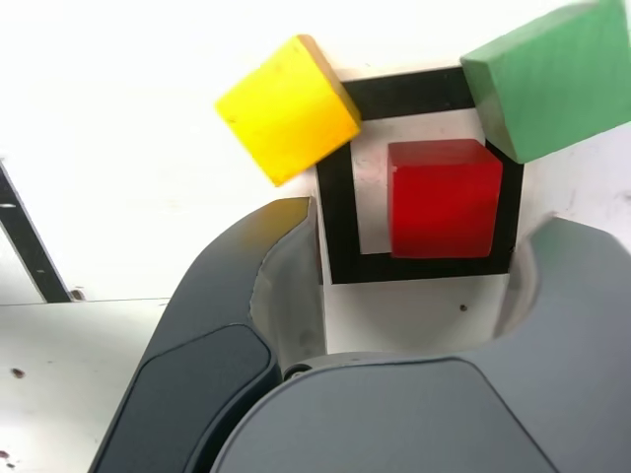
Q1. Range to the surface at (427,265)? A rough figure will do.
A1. 21 cm.

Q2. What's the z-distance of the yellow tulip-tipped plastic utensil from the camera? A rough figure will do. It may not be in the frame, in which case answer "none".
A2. none

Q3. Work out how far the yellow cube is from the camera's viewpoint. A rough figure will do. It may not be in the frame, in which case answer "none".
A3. 14 cm.

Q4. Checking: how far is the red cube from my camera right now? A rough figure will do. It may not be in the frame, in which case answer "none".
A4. 15 cm.

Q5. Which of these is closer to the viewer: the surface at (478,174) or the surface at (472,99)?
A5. The surface at (478,174).

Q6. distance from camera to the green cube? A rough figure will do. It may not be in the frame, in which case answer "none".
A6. 13 cm.

